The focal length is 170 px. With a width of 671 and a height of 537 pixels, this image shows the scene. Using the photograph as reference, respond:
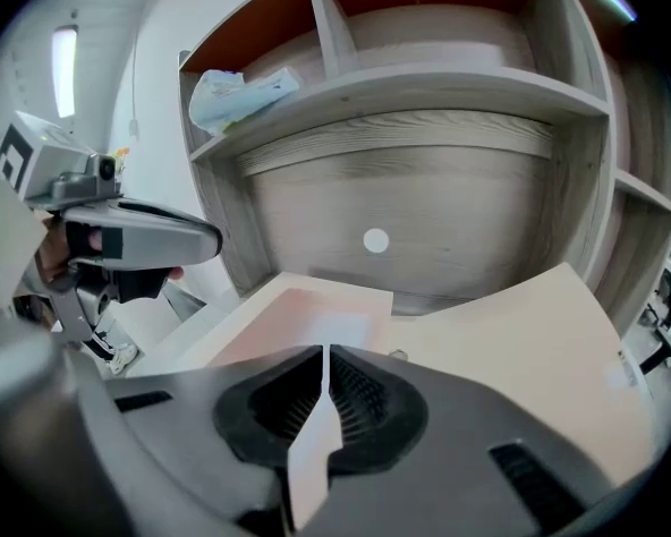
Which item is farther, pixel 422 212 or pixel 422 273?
pixel 422 273

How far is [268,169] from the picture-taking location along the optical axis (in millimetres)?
324

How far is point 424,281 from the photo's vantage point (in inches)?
13.03

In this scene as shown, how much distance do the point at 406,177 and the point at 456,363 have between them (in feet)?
0.904

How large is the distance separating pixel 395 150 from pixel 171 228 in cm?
29.5

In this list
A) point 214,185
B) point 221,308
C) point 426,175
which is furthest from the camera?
point 221,308

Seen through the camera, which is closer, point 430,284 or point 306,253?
point 430,284

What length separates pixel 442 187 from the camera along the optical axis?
234mm

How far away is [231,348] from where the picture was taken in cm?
20.6

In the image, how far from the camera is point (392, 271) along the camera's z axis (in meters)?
0.349

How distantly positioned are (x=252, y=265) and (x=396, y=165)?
404 mm

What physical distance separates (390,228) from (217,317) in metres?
0.421

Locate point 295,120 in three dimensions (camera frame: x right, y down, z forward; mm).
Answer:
(-55, -211, 193)

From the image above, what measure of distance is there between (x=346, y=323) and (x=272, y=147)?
0.369m

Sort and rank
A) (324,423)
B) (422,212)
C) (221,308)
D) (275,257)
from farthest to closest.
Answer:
(275,257)
(221,308)
(422,212)
(324,423)

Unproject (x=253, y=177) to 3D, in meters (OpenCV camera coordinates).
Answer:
(-0.196, -0.219, 0.354)

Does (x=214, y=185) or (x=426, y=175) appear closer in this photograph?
(x=426, y=175)

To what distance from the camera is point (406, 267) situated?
0.333m

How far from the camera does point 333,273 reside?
1.354ft

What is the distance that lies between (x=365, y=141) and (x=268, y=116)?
0.151 m

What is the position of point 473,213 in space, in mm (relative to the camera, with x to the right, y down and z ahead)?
(228, -89, 233)

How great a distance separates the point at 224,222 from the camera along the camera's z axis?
1.118ft

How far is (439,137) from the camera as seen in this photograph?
0.626 ft
